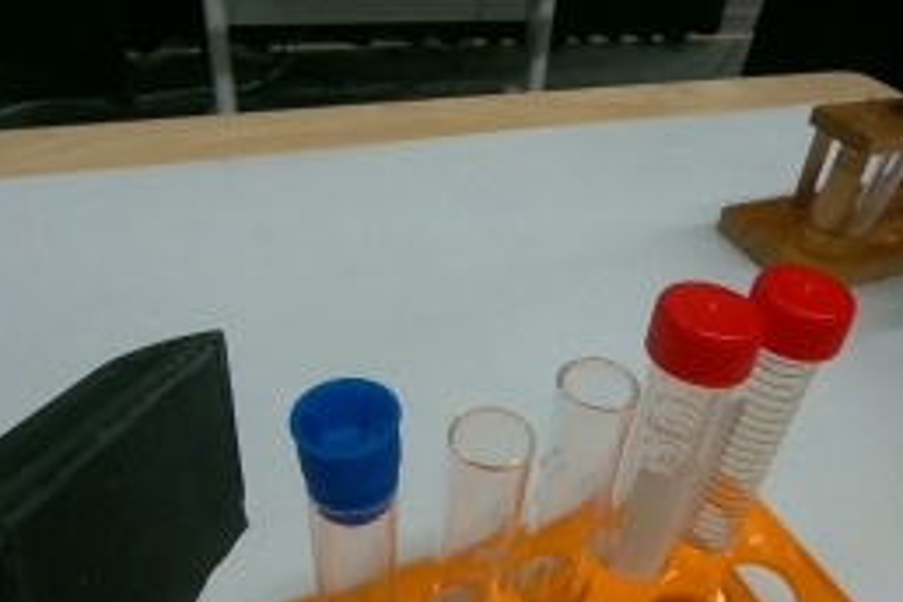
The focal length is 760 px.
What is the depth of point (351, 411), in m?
0.116
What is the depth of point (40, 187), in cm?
35.4
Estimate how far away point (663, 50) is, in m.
2.564
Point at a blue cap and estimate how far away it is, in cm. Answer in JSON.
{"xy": [344, 411], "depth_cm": 11.6}
